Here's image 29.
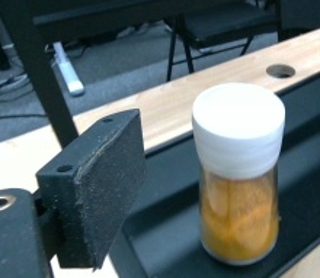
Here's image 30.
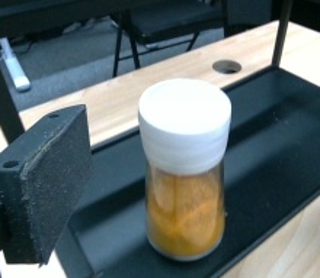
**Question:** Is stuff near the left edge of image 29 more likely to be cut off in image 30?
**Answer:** yes

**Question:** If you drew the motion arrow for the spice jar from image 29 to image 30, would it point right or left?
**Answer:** left

